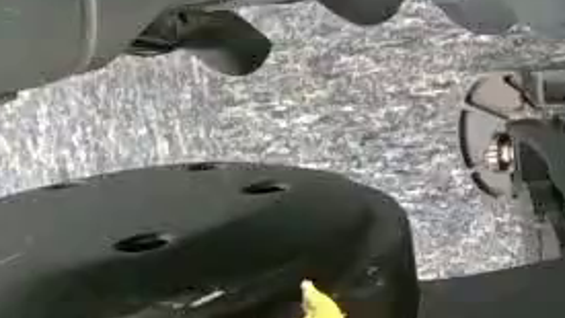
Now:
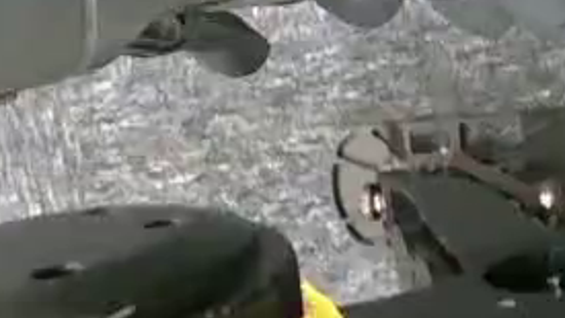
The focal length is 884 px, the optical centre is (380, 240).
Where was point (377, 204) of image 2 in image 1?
[504, 154]
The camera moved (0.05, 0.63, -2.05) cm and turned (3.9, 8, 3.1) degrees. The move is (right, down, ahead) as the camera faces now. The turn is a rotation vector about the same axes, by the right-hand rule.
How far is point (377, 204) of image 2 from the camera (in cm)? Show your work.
In image 1: (504, 154)
Lens distortion: small
Corrected for the turn = (504, 154) rotated by (-3.9, -8, -3.1) degrees = (376, 212)
Parallax in y = 212 − 204 = 8 px, too small to triangulate
Depth by eye ≈ 60.8 cm
